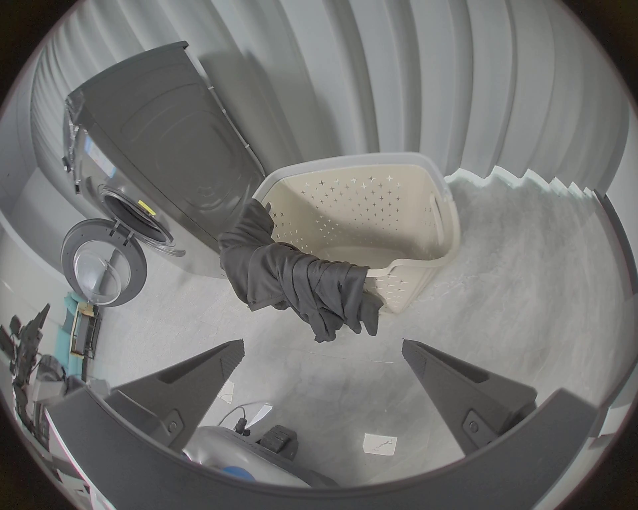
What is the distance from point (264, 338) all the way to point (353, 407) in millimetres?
369

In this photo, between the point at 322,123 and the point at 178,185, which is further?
the point at 322,123

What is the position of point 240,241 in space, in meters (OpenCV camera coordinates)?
(-0.144, -0.023, 0.299)

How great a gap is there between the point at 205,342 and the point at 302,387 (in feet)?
1.598

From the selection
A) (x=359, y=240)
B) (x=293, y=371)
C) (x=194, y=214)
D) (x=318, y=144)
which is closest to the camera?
(x=194, y=214)

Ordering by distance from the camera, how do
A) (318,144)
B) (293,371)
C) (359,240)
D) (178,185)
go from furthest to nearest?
(318,144)
(359,240)
(293,371)
(178,185)

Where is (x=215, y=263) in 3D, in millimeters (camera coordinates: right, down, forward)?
(-377, 33, 567)

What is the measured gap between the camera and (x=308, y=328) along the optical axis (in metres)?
0.535

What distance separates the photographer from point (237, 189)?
538 millimetres

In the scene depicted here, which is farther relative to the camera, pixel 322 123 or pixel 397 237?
pixel 322 123

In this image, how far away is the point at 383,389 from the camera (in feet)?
1.240

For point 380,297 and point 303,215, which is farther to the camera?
point 303,215

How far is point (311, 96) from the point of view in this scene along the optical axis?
523 mm

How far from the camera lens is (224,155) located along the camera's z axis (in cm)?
46.8

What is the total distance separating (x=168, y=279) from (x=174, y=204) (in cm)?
98.6

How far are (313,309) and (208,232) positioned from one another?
372mm

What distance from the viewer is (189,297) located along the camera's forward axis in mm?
800

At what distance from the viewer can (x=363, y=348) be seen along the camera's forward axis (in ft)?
1.491

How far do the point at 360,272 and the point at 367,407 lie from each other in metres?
0.420

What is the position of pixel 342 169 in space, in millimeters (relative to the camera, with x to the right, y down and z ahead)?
(51, -192, 366)

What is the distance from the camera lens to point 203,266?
0.642 metres

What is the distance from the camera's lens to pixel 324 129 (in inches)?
25.25

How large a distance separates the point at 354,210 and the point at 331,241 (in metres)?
0.189
